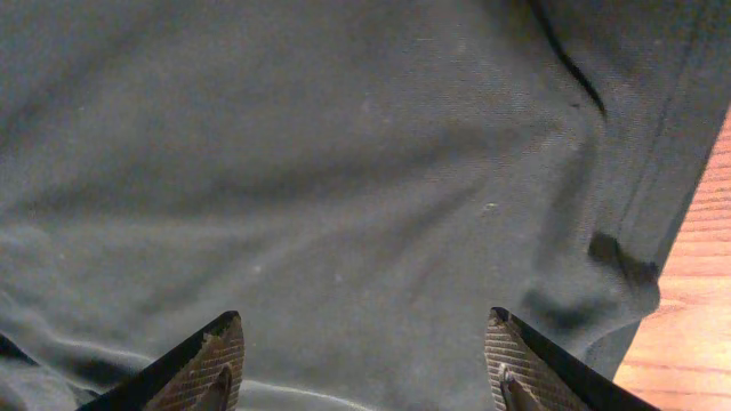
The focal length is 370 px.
**Question:** The black fabric located at (356,170): still ahead of the fingertips after they advance 20 cm in the direction they face? Write 1 for yes and 0 for no.
**Answer:** 0

**Question:** sideways and vertical correction to aim the gripper at the black fabric located at (356,170), in centimeters?
**Answer:** Left: 0.3 cm, then up: 1.3 cm.

